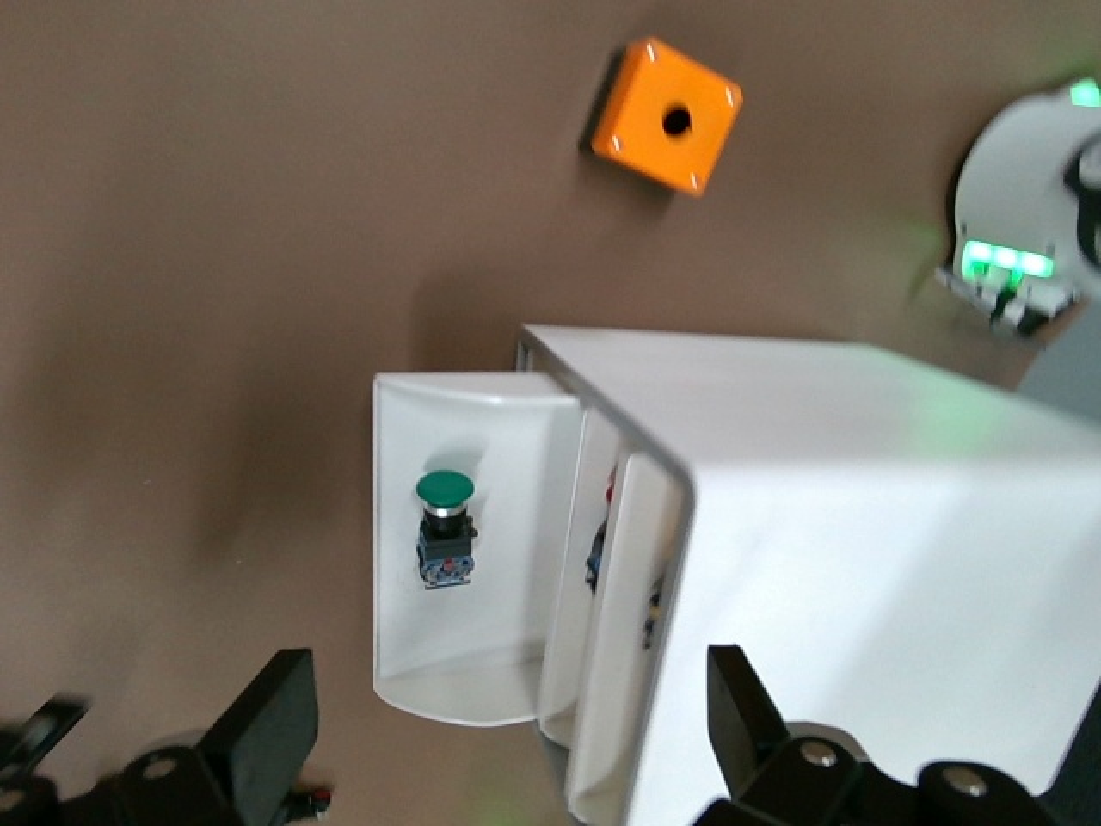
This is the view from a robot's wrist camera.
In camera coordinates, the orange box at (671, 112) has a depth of 44.7 cm.
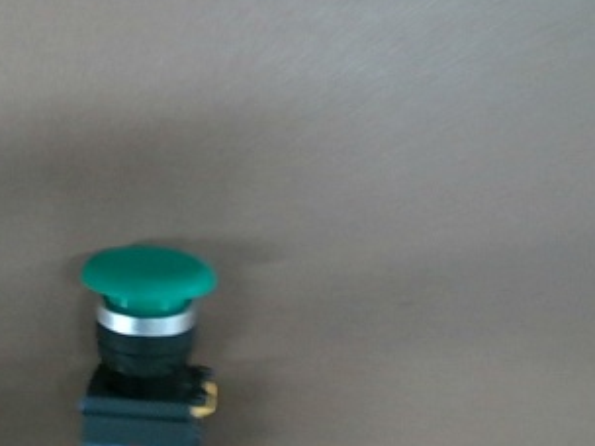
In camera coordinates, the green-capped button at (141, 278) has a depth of 21.5 cm.
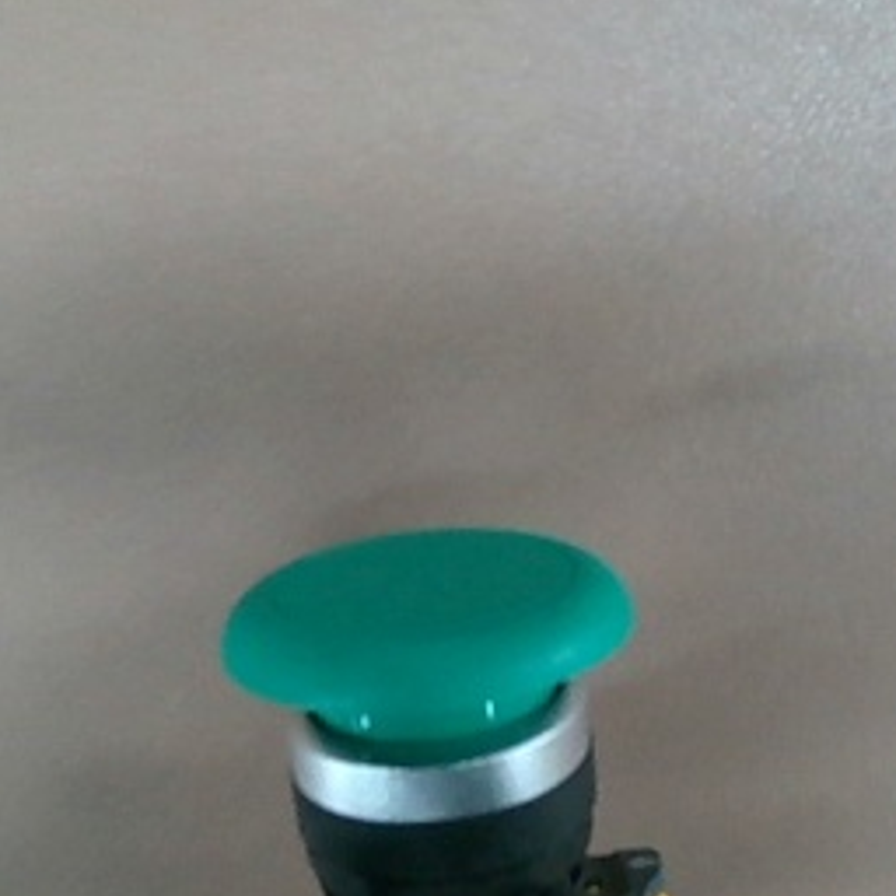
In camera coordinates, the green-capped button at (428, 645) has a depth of 12.4 cm.
